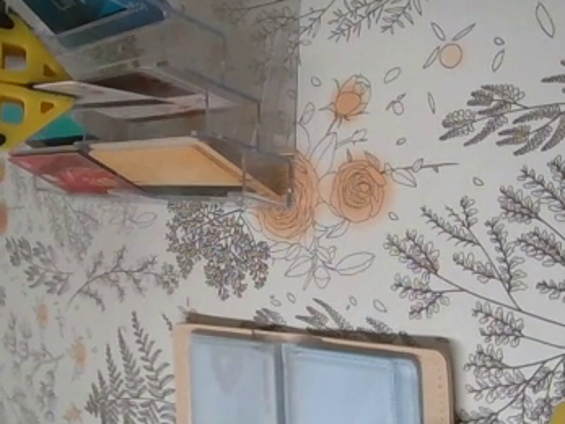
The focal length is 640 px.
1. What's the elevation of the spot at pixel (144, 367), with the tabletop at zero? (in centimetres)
0.0 centimeters
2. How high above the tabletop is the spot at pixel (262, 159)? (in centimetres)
1.9 centimeters
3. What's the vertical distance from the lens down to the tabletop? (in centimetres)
22.1 centimeters
